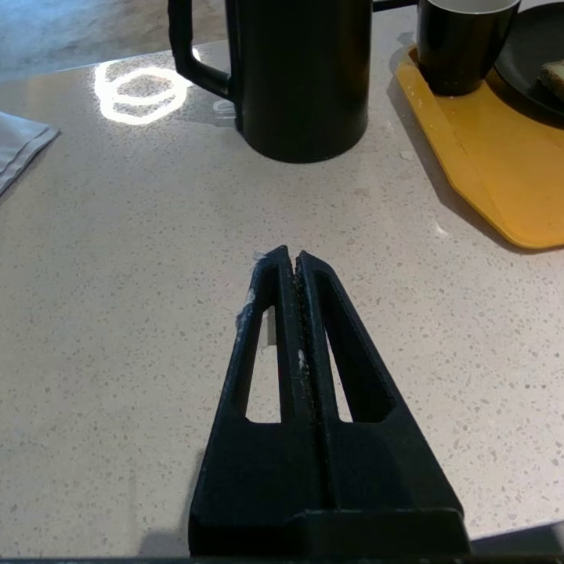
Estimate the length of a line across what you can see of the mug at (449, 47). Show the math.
Physical size ≈ 7.9 cm
Opposite edges: (417, 47), (501, 47)
Apparent size = 501 − 417 = 84 px
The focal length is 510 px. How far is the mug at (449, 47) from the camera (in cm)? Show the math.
Depth = focal length × physical size / apparent size = 510 × 7.9 / 84 = 48.0 cm
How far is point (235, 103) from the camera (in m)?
0.52
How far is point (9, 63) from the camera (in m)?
2.24
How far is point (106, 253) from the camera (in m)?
0.48
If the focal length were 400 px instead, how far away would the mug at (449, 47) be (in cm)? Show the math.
Depth = focal length × physical size / apparent size = 400 × 7.9 / 84 = 37.6 cm
